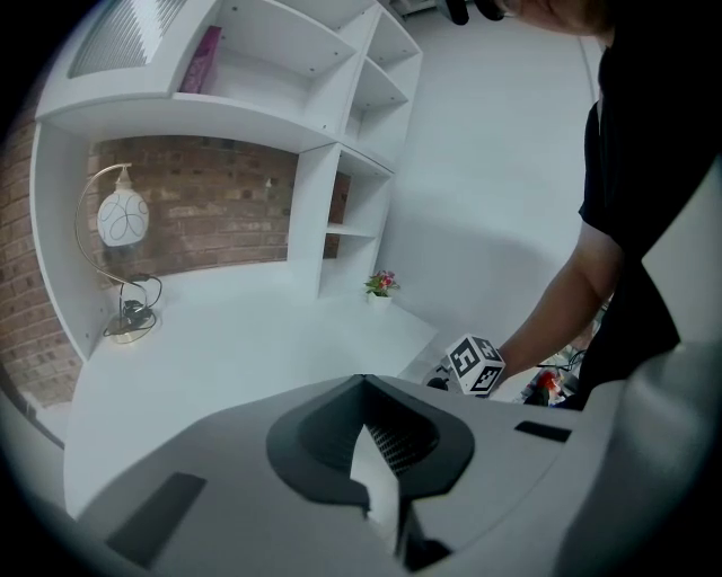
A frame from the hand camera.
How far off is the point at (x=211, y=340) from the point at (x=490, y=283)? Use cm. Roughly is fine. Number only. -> 95
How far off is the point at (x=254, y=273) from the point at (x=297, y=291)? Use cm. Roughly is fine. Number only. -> 18
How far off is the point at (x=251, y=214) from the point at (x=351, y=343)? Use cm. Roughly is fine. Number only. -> 61
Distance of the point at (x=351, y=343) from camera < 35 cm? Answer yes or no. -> No.
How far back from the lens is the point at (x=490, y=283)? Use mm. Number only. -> 605
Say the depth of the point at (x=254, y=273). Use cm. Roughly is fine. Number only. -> 60
